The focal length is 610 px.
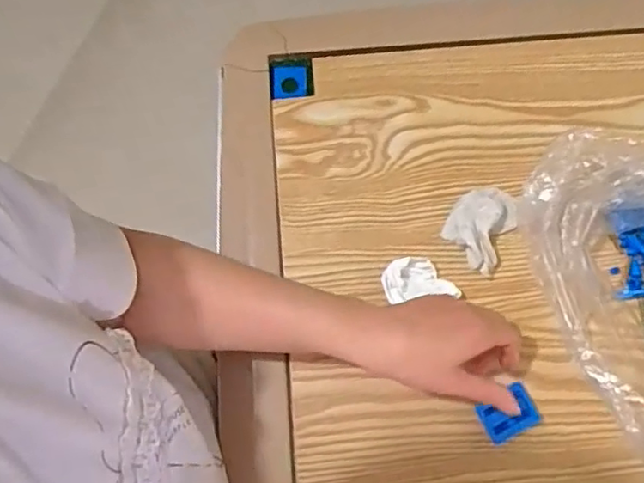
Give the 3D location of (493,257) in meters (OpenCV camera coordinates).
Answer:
(0.147, 0.014, 0.521)

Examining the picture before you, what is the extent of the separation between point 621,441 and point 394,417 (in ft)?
0.602

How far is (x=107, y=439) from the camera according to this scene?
0.351m

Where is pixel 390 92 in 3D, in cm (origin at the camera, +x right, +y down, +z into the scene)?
(6.6, -14.3, 58.6)

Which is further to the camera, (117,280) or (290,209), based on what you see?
(290,209)

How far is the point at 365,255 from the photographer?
0.537 m

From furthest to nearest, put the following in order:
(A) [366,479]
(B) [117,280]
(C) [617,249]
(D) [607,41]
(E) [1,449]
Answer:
(D) [607,41], (C) [617,249], (A) [366,479], (B) [117,280], (E) [1,449]

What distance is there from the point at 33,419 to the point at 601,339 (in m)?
0.439

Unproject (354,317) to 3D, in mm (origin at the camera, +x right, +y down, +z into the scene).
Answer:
(24, 56, 448)

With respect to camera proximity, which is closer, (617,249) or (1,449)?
(1,449)

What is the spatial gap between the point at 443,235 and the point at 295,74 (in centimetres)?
21.7

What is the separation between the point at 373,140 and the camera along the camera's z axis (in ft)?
1.858

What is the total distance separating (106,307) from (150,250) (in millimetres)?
65

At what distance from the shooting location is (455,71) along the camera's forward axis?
0.590 metres

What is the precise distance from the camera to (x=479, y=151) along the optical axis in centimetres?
56.6

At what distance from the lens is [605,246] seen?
0.535 meters

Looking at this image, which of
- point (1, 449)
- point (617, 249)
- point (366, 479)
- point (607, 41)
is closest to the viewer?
point (1, 449)

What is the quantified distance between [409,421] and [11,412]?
31.0 cm

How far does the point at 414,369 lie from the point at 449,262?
0.130 metres

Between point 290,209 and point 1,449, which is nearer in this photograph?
point 1,449

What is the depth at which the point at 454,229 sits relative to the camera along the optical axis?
0.537 m

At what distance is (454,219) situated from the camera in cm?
54.0

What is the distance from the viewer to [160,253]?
46.6cm
